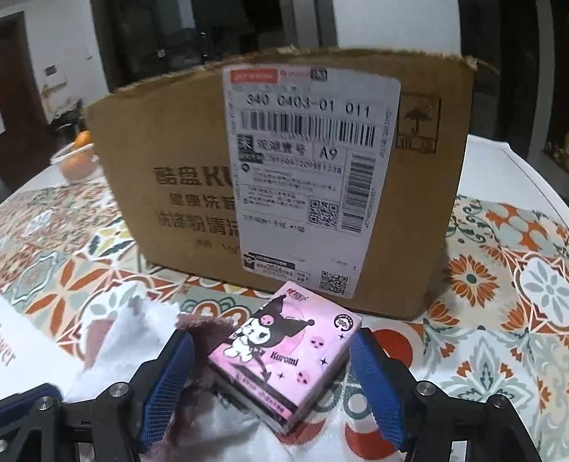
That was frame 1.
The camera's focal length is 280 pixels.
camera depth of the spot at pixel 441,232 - 0.12 meters.
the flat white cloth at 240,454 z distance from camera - 0.10 meters.
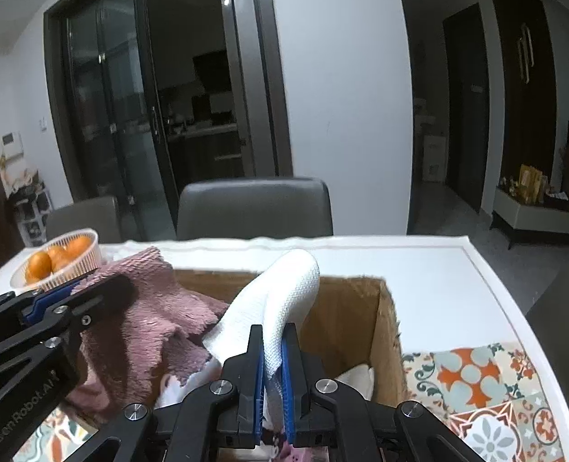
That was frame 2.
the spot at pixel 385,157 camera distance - 1.24 meters.
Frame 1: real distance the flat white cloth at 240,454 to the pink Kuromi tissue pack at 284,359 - 0.06 meters.
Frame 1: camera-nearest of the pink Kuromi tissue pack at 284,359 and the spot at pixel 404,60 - The spot at pixel 404,60.
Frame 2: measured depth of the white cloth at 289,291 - 0.12 meters.
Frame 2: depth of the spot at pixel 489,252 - 1.69 meters.
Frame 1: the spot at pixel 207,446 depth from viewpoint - 0.10 meters.
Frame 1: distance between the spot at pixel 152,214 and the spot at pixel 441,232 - 0.18 meters.
